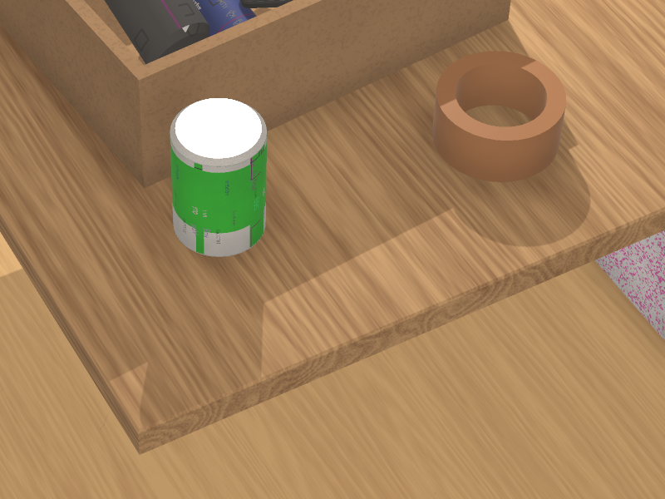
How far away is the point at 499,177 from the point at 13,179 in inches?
15.68

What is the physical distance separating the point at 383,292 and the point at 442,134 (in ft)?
0.53

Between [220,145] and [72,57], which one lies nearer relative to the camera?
[220,145]

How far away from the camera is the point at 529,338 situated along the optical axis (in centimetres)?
238.6

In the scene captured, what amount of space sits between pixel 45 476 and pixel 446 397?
1.518 ft

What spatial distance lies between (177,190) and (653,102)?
44.0 centimetres

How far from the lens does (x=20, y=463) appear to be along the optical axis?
2240 mm

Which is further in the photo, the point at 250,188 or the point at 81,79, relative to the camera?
the point at 81,79

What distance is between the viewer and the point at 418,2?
1.72 metres

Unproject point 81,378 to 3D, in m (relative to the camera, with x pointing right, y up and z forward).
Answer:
(-0.287, -0.148, 2.323)

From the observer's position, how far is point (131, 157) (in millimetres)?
1649

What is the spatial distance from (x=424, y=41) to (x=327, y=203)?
0.641ft

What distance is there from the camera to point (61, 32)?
1.67 metres

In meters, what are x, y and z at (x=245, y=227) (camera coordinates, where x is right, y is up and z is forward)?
(-0.068, 0.017, 1.587)

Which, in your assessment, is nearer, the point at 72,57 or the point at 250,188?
the point at 250,188

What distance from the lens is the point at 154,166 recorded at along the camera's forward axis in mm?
1645

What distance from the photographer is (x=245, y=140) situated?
60.63 inches

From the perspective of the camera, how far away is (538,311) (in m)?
2.42

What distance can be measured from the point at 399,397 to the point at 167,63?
2.722 feet

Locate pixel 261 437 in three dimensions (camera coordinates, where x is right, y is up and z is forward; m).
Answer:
(-0.080, -0.210, 2.276)

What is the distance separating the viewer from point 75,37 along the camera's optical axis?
164.3cm
